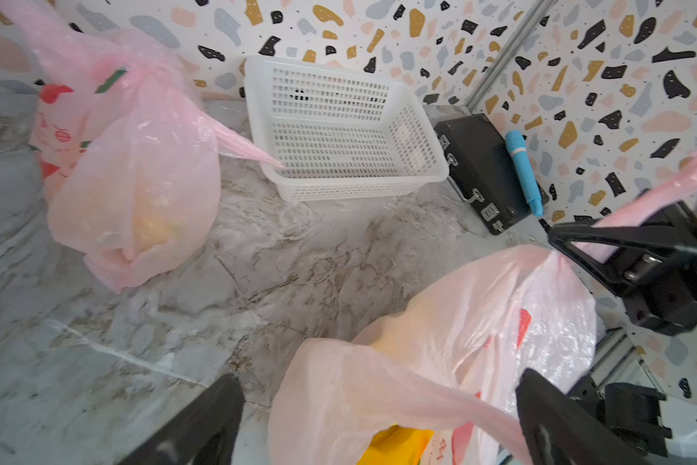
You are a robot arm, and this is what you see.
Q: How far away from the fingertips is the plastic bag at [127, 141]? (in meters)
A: 0.317 m
